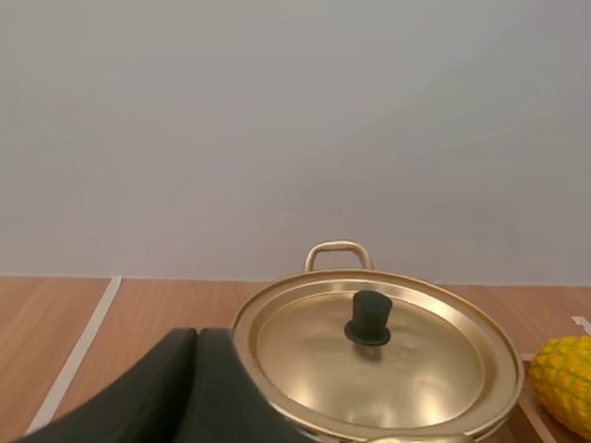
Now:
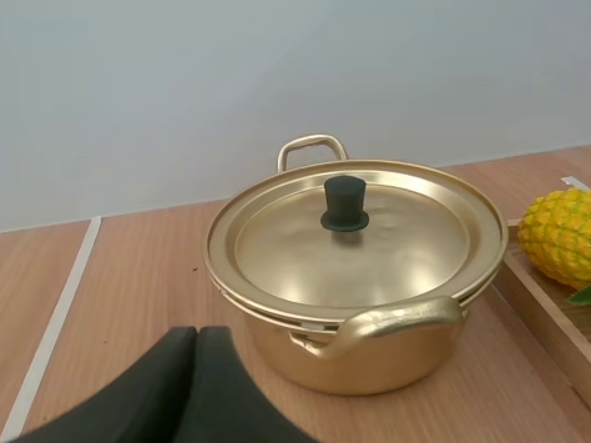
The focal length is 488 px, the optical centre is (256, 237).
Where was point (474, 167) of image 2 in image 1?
[488, 291]
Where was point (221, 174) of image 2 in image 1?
[245, 256]
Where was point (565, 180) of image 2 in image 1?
[576, 319]
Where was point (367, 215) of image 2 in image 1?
[389, 332]
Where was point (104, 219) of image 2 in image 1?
[124, 279]
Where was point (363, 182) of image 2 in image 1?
[390, 301]
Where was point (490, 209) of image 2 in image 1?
[507, 345]
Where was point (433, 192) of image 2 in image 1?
[454, 319]
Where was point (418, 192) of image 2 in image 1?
[439, 316]
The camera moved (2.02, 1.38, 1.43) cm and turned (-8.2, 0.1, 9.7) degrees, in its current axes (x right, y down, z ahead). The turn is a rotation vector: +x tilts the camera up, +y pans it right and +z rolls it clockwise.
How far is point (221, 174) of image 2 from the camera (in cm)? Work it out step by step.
Match in image 1: (245, 256)
Lens distortion: small
Without the rotation = (245, 256) rotated by (8.2, -0.1, -9.7) degrees = (242, 188)
Parallax in x = 242 - 221 = 21 px
Pixels from centre = 242 - 256 = -14 px
Depth = (focal length * move right - pixels from centre * move ahead) / parallax = (488 * 2.02 - (-14) * 1.43) / 21 = (985.76 - (-20.02)) / 21 = 1005.78 / 21 = 47.9 cm
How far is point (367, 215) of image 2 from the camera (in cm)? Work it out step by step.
Match in image 1: (389, 332)
Lens distortion: small
Without the rotation = (389, 332) rotated by (8.2, -0.1, -9.7) degrees = (394, 238)
Parallax in x = 394 - 367 = 27 px
Pixels from centre = 394 - 256 = 138 px
Depth = (focal length * move right - pixels from centre * move ahead) / parallax = (488 * 2.02 - 138 * 1.43) / 27 = (985.76 - 197.34) / 27 = 788.42 / 27 = 29.2 cm
